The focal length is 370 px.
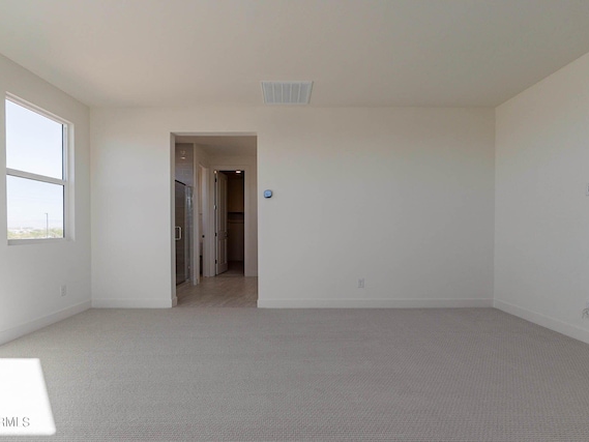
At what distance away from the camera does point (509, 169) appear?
4557mm

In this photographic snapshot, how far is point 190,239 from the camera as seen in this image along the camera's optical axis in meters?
6.75

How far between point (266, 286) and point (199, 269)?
9.00ft

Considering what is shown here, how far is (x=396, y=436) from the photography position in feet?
6.23

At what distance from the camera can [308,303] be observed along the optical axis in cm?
482

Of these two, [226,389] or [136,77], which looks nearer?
[226,389]

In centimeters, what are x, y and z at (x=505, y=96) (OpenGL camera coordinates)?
(252, 148, -445)

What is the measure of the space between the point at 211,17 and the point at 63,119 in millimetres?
2583

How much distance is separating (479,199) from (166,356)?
4.18 meters

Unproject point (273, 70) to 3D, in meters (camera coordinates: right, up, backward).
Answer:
(-0.21, 1.49, -3.66)

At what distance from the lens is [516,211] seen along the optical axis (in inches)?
175

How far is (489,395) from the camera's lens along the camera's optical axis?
2.34m

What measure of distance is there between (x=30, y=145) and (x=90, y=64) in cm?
111

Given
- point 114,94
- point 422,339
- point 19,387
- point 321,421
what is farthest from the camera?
point 114,94

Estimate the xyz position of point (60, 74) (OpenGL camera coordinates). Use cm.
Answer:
(-236, 148, -368)

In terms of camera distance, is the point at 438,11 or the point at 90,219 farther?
the point at 90,219

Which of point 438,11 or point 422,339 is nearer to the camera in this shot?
point 438,11

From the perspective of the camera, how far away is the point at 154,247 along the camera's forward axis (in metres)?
4.78

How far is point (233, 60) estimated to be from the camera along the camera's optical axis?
3414mm

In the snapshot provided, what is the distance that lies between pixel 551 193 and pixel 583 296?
107 cm

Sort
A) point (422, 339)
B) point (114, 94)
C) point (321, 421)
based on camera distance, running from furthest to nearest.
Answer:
point (114, 94)
point (422, 339)
point (321, 421)

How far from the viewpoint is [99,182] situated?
15.6ft

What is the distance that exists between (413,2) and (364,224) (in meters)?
2.77
